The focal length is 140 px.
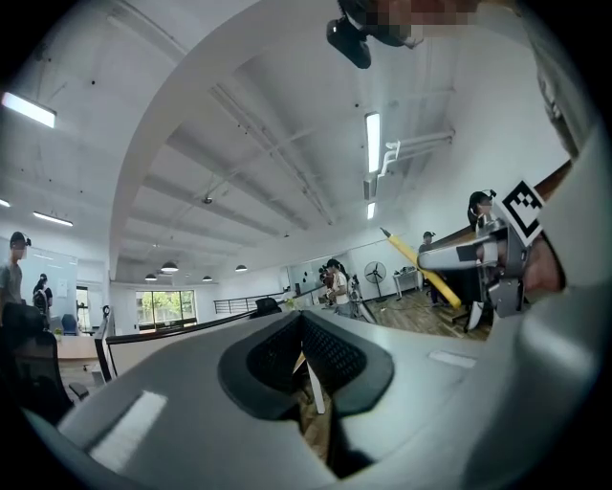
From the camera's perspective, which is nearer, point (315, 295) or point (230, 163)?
point (230, 163)

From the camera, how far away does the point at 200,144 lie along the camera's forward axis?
182.7 cm

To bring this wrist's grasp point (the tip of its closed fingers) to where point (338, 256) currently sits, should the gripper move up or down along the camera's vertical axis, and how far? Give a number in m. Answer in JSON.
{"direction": "down", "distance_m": 0.485}

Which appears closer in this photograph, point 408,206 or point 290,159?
point 290,159

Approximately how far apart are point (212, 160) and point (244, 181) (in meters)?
0.88

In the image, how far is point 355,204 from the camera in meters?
4.90

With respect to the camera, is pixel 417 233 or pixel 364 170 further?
pixel 417 233

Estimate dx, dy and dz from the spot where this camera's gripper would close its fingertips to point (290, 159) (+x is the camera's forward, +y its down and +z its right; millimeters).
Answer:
(2325, -1613, -276)

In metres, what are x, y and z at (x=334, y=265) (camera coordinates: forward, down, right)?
(2.194, 0.336, 0.454)

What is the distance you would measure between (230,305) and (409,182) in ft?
27.62

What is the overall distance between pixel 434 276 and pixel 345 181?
3871mm

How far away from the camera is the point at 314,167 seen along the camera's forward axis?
2854 mm

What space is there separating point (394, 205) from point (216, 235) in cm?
697.3

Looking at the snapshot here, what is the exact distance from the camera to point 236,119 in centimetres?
144.9

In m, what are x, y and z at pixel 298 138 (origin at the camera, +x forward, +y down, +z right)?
(2.102, -1.767, -0.099)

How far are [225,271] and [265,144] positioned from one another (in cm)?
648.3

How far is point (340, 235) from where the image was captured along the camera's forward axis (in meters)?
5.86

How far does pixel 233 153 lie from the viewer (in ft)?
7.36

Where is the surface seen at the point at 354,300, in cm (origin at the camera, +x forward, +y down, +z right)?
(207.3, 87.8, 76.0)

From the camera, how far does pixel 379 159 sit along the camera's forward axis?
2.14m

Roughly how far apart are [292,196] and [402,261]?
15.169ft

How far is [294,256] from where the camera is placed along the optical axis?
20.749 feet

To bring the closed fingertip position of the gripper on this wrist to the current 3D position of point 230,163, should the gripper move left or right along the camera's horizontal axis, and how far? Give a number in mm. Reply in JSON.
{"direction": "left", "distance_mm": 1449}

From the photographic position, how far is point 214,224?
458.8cm

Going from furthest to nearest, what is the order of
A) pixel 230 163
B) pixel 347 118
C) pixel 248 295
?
pixel 248 295 > pixel 230 163 > pixel 347 118

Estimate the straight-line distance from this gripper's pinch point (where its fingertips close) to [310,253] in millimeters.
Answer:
6053

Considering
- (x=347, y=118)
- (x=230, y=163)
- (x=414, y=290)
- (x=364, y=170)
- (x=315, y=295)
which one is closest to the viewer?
(x=347, y=118)
